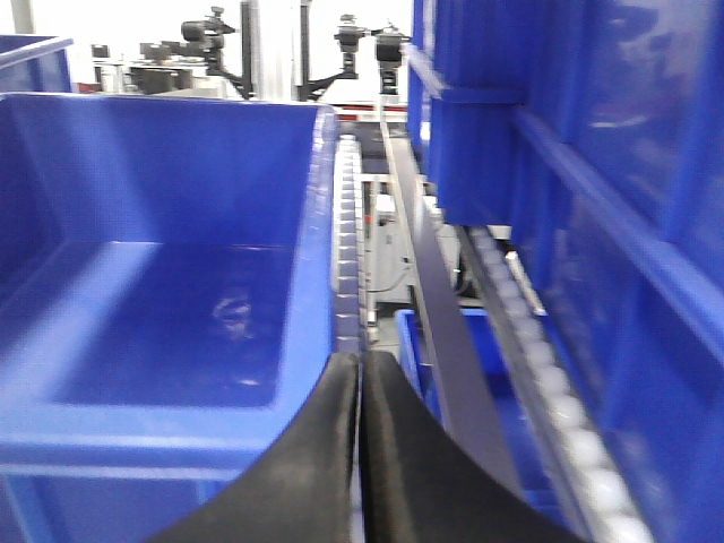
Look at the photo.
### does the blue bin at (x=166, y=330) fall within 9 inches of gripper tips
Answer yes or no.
no

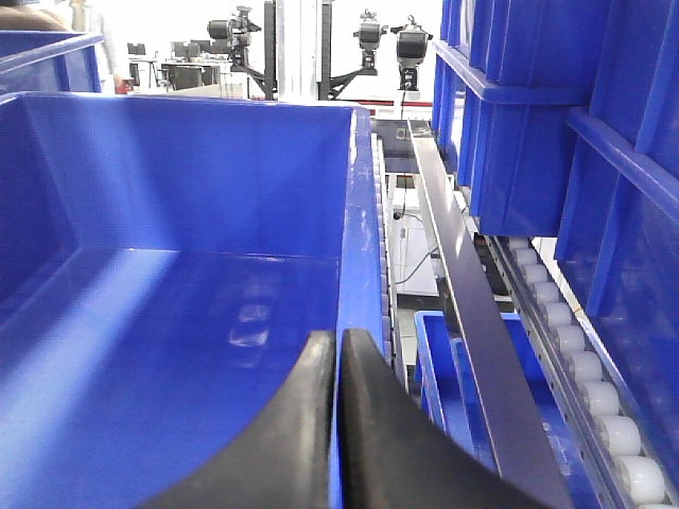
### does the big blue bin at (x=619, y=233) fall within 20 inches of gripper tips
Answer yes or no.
yes

